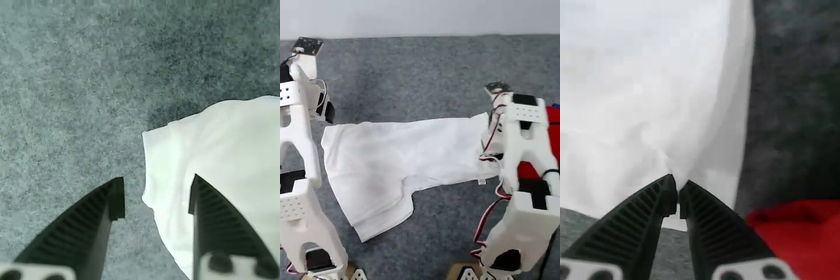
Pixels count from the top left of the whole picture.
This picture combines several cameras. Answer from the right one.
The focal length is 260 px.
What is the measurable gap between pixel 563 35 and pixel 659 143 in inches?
2.53

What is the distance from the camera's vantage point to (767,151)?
140 millimetres

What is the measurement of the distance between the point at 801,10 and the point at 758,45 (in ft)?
0.069

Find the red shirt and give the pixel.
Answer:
(806, 233)

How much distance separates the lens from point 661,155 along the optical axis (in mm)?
132

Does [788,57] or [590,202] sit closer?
[788,57]

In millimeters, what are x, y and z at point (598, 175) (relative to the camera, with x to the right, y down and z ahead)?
(-55, 19, 142)

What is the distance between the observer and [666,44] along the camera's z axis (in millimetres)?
111

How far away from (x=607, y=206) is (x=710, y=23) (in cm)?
11.1

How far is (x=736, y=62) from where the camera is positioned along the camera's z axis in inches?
4.49

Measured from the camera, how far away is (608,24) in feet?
0.367

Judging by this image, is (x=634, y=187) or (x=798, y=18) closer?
(x=798, y=18)

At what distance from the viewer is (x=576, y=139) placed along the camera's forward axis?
0.441 feet

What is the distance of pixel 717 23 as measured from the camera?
0.342 feet

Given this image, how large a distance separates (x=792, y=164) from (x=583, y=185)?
0.115 meters

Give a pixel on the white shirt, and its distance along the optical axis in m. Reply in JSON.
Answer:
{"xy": [619, 88], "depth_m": 0.121}

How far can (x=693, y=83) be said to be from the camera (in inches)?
4.59

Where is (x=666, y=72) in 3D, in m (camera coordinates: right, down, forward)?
(-0.015, -0.030, 0.116)
